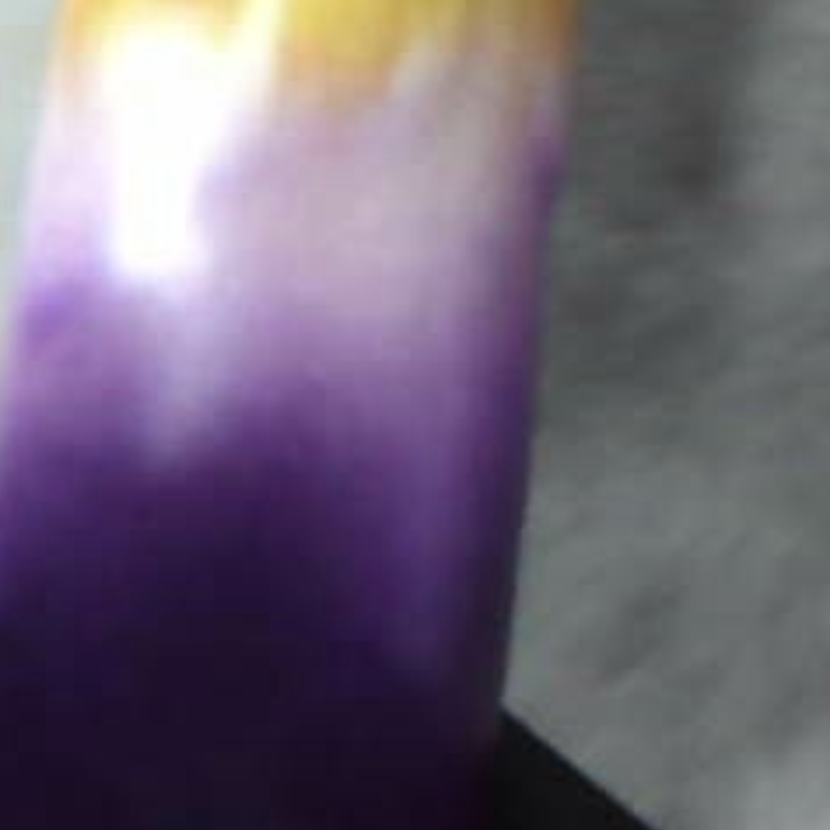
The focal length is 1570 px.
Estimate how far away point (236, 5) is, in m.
0.087
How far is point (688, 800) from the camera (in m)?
0.129
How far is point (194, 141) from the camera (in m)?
0.087
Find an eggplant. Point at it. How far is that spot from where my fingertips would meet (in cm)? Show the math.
Where the fingertips would meet: pixel (198, 763), depth ≈ 12.3 cm
Eggplant: pixel (246, 597), depth ≈ 8.5 cm
Forward = object depth − fingertip depth = 8.5 − 12.3 = -3.8 cm
Right of the fingertips ≈ 0.2 cm
Down from the fingertips ≈ -1.8 cm
Straight-line distance = √(forward² + right² + down²) = √((-3.8)² + 0.2² + (-1.8)²) = 4.2 cm
